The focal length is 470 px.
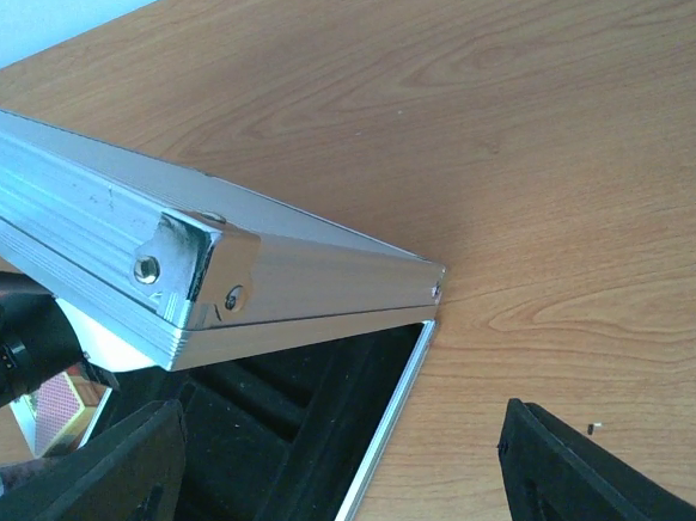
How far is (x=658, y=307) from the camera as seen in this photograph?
272 mm

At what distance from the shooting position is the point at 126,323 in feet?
0.33

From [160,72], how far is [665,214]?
0.45m

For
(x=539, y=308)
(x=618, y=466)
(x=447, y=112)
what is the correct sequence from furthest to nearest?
(x=447, y=112) > (x=539, y=308) > (x=618, y=466)

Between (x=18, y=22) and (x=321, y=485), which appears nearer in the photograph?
(x=321, y=485)

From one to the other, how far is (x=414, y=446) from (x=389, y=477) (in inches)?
1.02

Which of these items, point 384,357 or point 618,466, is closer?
point 618,466

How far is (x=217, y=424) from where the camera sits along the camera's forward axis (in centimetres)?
33.9

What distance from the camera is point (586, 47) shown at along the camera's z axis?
0.32 meters

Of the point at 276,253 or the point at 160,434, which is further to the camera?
the point at 276,253

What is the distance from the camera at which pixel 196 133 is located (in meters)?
0.43

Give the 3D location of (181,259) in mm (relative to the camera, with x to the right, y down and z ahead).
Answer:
(-34, 0, 96)

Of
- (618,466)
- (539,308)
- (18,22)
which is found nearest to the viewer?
(618,466)

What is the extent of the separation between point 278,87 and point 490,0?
184mm

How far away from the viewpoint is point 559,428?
7.8 centimetres

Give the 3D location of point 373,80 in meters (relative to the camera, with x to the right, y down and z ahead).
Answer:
(0.020, -0.145, 0.377)

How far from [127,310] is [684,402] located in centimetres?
28.7

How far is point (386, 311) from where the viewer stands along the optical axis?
213 millimetres

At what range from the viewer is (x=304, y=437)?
31.1cm

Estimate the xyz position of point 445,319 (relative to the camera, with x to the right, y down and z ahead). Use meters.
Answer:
(0.064, 0.039, 0.311)

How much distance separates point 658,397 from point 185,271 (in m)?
0.27

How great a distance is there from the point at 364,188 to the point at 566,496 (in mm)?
301

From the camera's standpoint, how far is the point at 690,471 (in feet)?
0.82
